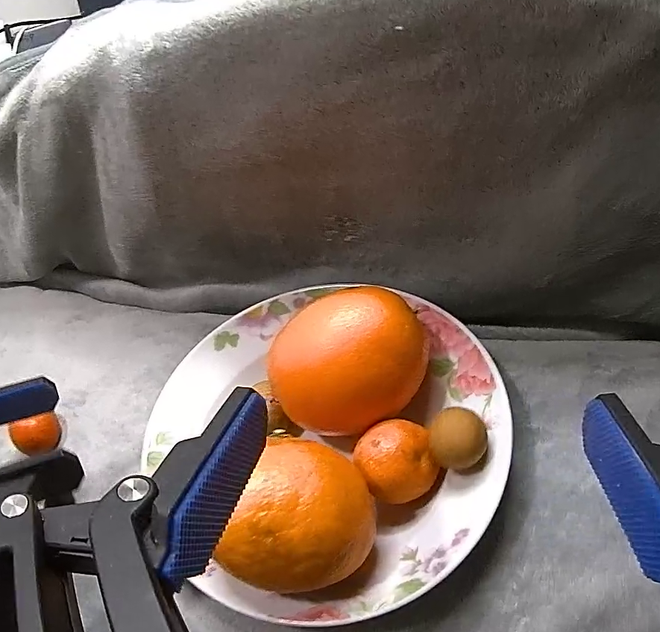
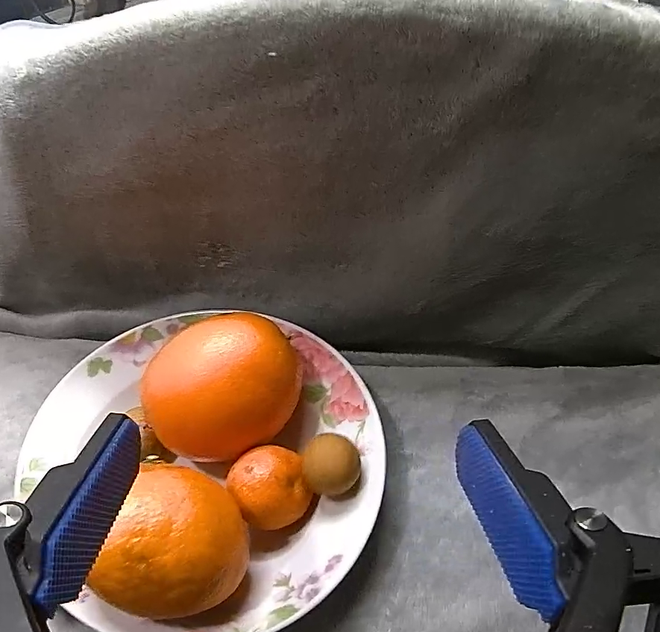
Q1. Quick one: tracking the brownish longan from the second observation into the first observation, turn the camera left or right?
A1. right

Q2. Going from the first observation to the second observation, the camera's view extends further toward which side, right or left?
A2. right

